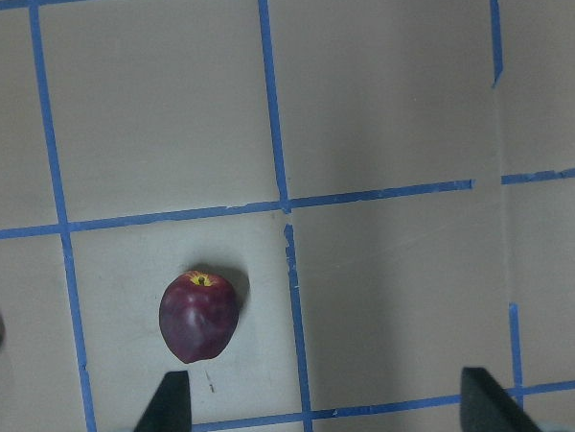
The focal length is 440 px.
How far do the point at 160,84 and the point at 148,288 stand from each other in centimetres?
22.0

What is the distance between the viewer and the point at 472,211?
484 millimetres

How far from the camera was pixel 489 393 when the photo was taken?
4.92 inches

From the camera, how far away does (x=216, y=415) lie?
497 millimetres

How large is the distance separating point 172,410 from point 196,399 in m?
0.406

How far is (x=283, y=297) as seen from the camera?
48.9cm

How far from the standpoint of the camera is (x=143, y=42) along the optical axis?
467mm

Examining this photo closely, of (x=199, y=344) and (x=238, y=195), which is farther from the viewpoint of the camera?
(x=238, y=195)

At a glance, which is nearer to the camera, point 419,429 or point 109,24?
point 109,24

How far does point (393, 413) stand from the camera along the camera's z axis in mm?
499

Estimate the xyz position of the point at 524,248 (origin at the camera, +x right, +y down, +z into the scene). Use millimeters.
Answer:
(261, 35, 487)

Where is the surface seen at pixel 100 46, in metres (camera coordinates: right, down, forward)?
(-0.196, -0.177, 0.467)

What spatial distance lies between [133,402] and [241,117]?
336mm

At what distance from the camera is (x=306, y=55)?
1.544ft

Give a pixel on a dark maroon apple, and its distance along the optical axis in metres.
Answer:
(197, 316), 0.418 metres

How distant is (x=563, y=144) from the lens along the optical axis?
0.480 metres

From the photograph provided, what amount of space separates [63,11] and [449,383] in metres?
0.579
